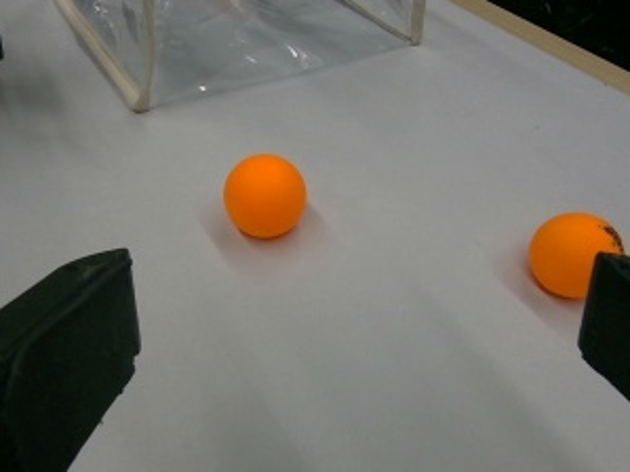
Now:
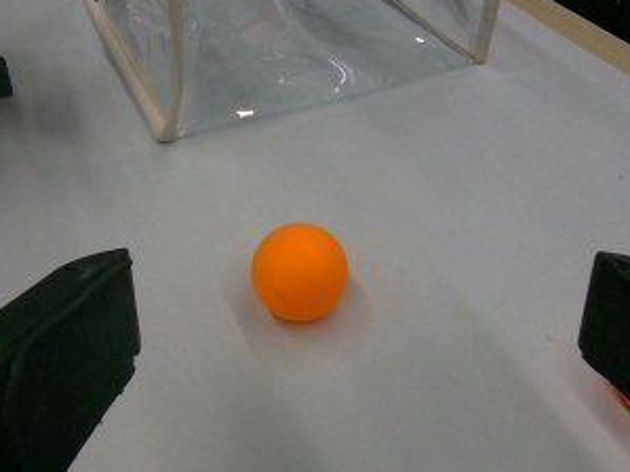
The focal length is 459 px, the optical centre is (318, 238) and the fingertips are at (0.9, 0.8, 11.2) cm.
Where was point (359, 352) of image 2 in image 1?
[319, 260]
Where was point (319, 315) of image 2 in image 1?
[283, 231]
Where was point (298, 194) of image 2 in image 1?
[261, 148]
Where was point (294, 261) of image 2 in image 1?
[262, 183]
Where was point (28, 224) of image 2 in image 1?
[20, 180]
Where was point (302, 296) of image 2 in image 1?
[268, 210]
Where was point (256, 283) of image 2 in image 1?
[227, 204]
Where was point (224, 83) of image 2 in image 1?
[190, 64]
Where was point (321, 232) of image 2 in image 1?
[283, 162]
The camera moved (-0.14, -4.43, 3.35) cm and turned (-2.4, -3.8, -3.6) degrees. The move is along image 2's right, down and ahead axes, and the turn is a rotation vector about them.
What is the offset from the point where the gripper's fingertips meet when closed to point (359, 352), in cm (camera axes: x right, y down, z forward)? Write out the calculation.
In image 1: (319, 260)
Lens distortion: small
With the camera's turn undone = (319, 260) rotated by (2.4, 3.8, 3.6) degrees = (349, 242)
Disparity in y = 242 - 352 = -110 px
Pixels from centre = 242 - 238 = 4 px
Depth = (focal length · move down - pixels from centre · move ahead) / disparity = (459 · (-4.43) - 4 · 3.35) / (-110) = (-2033.37 - 13.4) / (-110) = -2046.77 / (-110) = 18.6 cm
Right of the camera = (x - centre x) · depth / focal length = (359 - 318) · 18.6 / 459 = 1.7 cm
Down from the camera = (y - centre y) · depth / focal length = (352 - 238) · 18.6 / 459 = 4.6 cm
Offset = (right, down, depth) - fingertips = (1.7, 4.6, 18.6) - (0.9, 0.8, 11.2) = (0.8, 3.8, 7.4) cm
Between the fingers? no
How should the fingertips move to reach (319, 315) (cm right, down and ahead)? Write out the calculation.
In image 1: (283, 231)
Lens distortion: small
With the camera's turn undone = (283, 231) rotated by (2.4, 3.8, 3.6) degrees = (315, 211)
Disparity in y = 211 - 315 = -104 px
Pixels from centre = 211 - 238 = -27 px
Depth = (focal length · move down - pixels from centre · move ahead) / disparity = (459 · (-4.43) - (-27) · 3.35) / (-104) = (-2033.37 - (-90.45)) / (-104) = -1942.92 / (-104) = 18.7 cm
Right of the camera = (x - centre x) · depth / focal length = (319 - 318) · 18.7 / 459 = 0.0 cm
Down from the camera = (y - centre y) · depth / focal length = (315 - 238) · 18.7 / 459 = 3.1 cm
Offset = (right, down, depth) - fingertips = (0.0, 3.1, 18.7) - (0.9, 0.8, 11.2) = (-0.9, 2.3, 7.5) cm
Between the fingers? no
